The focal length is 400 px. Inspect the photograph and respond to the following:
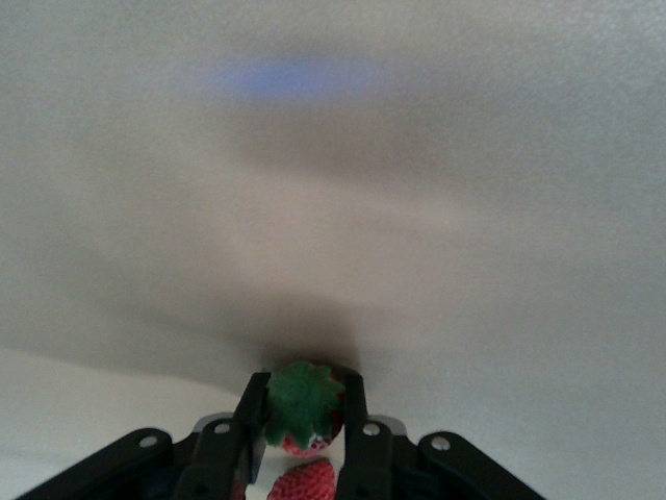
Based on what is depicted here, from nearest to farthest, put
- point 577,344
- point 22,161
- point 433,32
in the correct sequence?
point 433,32, point 22,161, point 577,344

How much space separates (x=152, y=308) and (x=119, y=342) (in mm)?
25

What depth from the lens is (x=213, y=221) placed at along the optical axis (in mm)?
125

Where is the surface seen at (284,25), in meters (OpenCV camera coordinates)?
(-0.012, -0.055, 0.097)

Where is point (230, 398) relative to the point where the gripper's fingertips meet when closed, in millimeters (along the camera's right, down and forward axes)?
(-33, 2, 4)

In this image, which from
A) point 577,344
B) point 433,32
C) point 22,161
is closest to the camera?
point 433,32

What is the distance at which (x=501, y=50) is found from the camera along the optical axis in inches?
3.82

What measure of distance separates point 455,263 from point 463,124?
4.3 cm

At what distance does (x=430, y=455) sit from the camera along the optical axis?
105 millimetres

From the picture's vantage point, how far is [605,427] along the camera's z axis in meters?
0.164

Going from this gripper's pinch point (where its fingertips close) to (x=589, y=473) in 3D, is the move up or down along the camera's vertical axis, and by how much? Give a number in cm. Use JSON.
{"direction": "down", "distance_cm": 4.0}

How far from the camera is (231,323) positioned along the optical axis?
0.147 m

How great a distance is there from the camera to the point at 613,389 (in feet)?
0.499

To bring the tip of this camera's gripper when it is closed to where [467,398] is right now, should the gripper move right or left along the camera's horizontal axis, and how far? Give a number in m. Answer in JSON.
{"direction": "right", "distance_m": 0.063}

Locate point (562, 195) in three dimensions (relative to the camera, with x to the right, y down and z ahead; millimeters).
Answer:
(65, -16, 115)

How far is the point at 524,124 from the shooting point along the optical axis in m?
0.105

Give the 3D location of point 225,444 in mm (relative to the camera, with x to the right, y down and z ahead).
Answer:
(-30, 53, 111)

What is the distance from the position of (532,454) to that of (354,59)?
0.176 m

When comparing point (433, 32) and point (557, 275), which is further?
point (557, 275)

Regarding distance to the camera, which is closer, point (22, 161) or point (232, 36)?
point (232, 36)

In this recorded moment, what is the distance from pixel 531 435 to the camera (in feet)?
0.553

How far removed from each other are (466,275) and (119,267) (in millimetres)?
116

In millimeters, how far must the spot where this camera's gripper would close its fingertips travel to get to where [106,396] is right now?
88

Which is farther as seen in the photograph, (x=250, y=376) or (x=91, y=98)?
(x=250, y=376)

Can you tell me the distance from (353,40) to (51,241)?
0.115m

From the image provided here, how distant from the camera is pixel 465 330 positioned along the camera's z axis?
0.142 m

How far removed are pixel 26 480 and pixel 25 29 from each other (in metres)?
0.222
